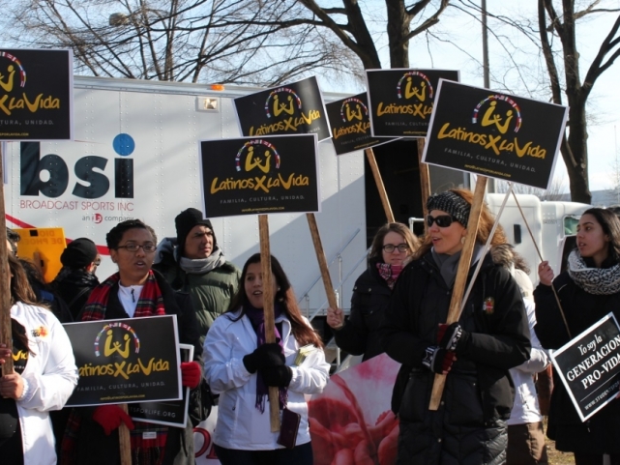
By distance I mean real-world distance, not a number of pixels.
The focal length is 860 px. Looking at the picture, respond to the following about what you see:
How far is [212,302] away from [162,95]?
3655mm

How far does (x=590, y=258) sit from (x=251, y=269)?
2.00 metres

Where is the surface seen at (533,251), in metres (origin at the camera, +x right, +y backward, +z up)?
(3.06, -11.78, -0.27)

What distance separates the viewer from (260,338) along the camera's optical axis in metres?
4.86

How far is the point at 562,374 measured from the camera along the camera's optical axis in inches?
181

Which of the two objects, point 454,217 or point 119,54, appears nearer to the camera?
point 454,217

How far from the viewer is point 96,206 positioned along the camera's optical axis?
27.3 ft

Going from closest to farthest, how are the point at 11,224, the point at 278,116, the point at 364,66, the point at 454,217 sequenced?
the point at 454,217 < the point at 278,116 < the point at 11,224 < the point at 364,66

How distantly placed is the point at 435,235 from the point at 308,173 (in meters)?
1.14

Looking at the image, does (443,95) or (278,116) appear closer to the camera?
(443,95)

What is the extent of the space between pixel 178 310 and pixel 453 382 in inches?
61.2

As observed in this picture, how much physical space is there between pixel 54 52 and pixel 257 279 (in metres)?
1.68

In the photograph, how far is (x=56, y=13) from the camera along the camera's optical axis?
19010 millimetres

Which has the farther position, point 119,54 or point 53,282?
point 119,54

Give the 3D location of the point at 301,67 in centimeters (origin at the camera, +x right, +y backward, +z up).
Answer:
(-20, -1963, 377)

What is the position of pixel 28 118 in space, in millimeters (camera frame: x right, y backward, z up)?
(-1376, -4209, 558)

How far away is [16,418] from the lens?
3879 mm

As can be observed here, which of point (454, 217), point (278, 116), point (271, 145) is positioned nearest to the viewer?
point (454, 217)

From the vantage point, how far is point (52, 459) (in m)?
4.00

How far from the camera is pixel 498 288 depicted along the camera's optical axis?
12.9 ft

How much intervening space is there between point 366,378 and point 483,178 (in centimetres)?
181

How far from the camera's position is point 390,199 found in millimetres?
11662

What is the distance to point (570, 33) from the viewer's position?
58.5 ft
